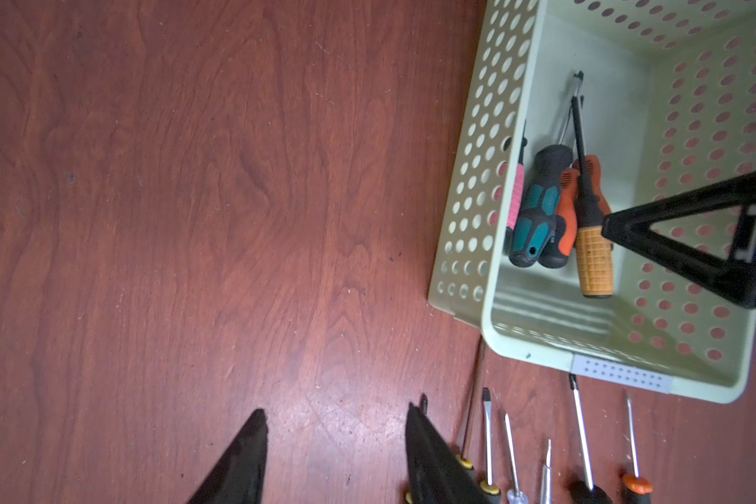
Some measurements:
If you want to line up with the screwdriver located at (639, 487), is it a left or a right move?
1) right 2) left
1

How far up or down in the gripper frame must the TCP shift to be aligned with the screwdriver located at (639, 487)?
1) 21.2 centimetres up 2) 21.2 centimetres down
2

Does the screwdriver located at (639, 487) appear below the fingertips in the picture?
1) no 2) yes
2

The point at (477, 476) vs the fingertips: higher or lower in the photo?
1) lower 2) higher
1

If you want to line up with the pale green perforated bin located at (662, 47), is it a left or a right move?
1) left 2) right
2

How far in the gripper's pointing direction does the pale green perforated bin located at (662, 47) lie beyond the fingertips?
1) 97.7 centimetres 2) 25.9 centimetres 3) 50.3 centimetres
2

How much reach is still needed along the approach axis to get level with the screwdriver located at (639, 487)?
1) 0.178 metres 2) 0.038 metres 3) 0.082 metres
3

